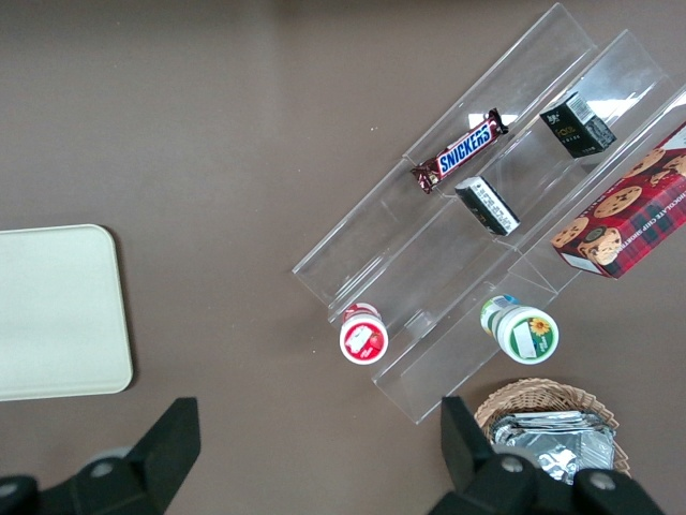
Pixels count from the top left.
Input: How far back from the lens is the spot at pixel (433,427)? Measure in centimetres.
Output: approx. 64.9 centimetres
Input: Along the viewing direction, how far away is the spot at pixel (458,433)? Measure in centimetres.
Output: approx. 11.7 centimetres
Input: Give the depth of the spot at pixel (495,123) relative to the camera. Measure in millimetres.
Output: approx. 516 millimetres
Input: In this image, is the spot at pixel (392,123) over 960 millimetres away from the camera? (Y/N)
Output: N
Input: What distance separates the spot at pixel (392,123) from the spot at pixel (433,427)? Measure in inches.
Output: approx. 18.0 inches
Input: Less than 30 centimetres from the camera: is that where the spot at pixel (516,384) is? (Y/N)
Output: N
